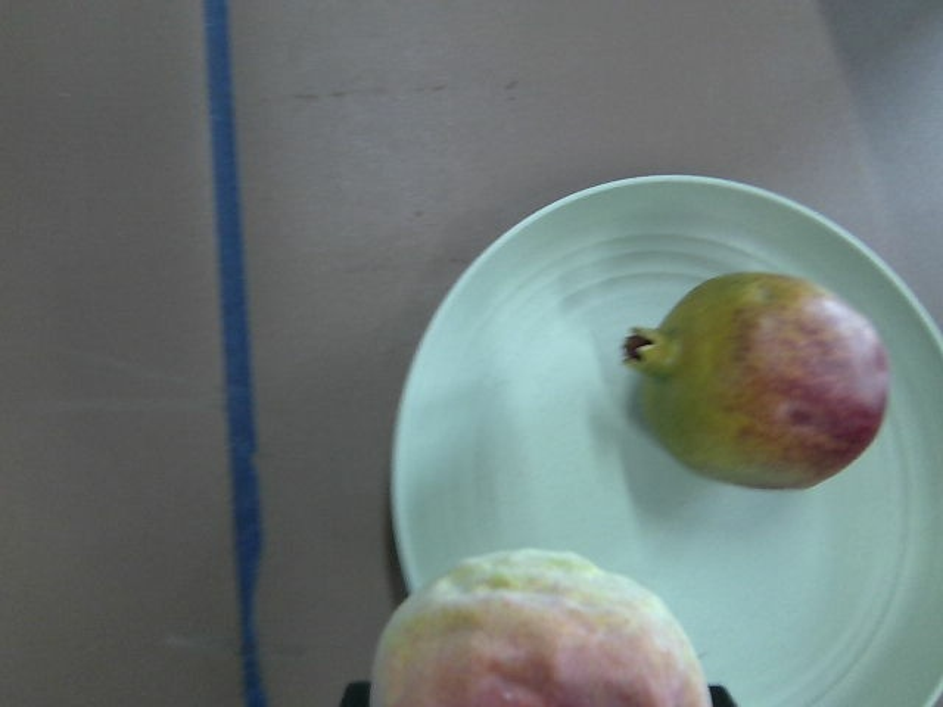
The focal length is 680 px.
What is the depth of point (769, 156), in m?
0.32
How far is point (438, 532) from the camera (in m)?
0.25
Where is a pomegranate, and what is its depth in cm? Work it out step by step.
Location: (768, 380)
Edge pixels: (666, 447), (862, 316)
Size in pixels = √((862 - 666)² + (447 - 316)²) = 236 px
Real size ≈ 7.7 cm
Distance from the camera = focal length × real size / size in pixels = 680 × 7.7 / 236 = 22.2 cm
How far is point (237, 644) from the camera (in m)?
0.24
